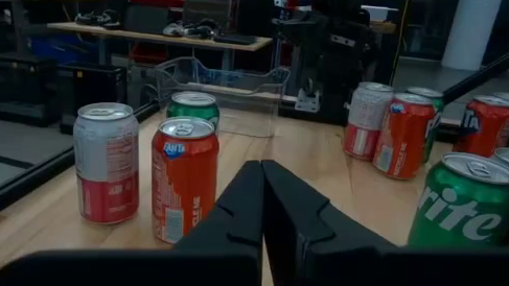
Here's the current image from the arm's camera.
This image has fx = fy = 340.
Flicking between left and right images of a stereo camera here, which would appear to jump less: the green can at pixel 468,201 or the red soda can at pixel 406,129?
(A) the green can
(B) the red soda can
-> B
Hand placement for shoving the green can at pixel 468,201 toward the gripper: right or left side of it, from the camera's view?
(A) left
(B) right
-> B
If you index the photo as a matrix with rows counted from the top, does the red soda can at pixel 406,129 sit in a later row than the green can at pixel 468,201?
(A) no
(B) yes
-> A
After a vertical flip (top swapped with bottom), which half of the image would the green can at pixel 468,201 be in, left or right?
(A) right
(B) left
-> A
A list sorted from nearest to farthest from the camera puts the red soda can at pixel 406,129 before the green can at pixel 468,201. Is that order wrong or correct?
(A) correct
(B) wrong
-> B
